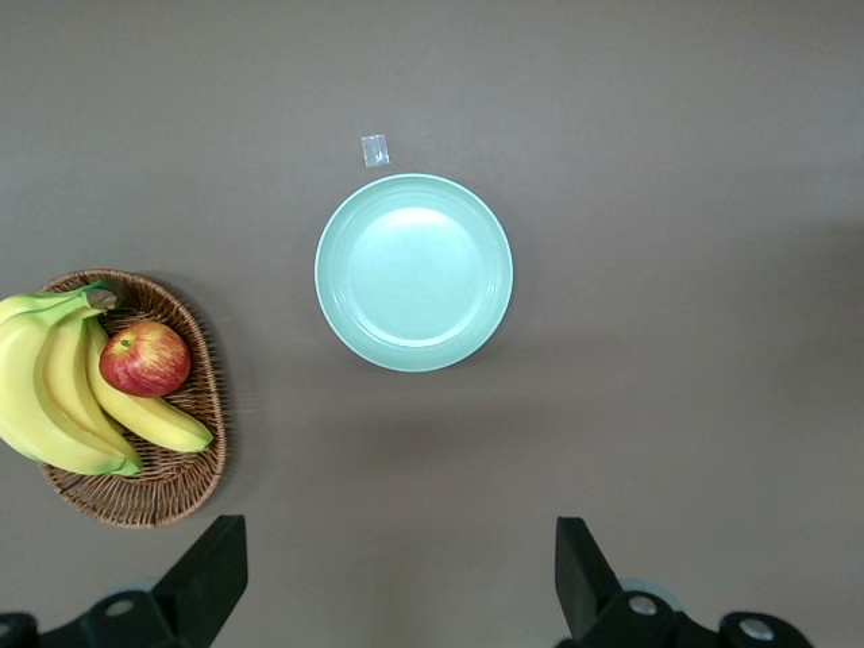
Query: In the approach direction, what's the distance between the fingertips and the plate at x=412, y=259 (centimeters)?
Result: Around 38.6 cm forward.
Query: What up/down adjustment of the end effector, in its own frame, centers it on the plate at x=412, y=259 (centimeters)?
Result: Target offset 10.1 cm up.
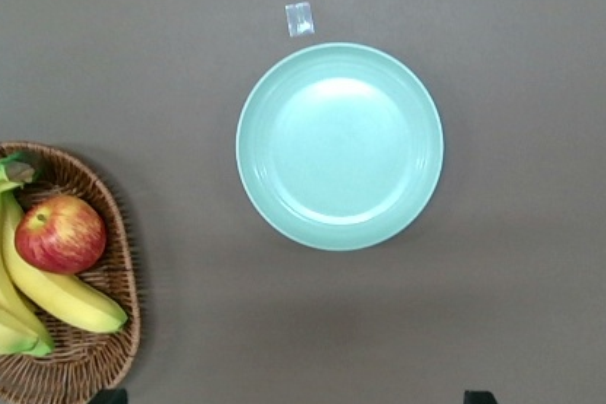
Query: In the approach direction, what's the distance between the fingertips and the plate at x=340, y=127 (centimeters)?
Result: Around 40.1 cm forward.
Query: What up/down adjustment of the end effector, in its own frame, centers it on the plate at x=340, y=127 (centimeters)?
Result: Target offset 8.7 cm up.
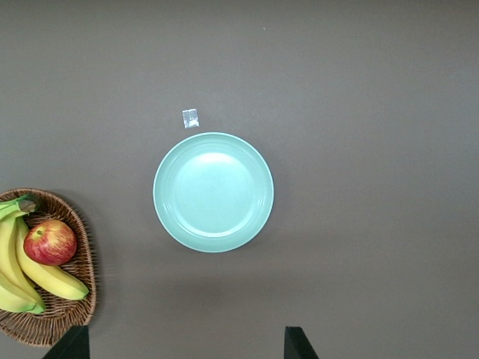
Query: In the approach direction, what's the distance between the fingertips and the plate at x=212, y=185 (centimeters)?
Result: Around 40.3 cm forward.
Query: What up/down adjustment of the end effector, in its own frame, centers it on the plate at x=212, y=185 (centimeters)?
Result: Target offset 6.6 cm up.
